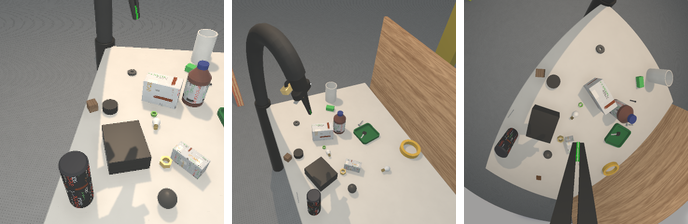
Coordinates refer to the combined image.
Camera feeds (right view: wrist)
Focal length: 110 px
The nearer to the camera, of the bottle at pixel (623, 113) and the nut at pixel (582, 105), is the bottle.
In this image, the depth of the box at pixel (601, 95) is roughly 32.1 cm.
Comparing the cap at pixel (553, 81) and the spot at pixel (657, 64), the more distant object is the spot at pixel (657, 64).
From the viewpoint of this photo, the block at pixel (540, 72) is 31.7 cm away.
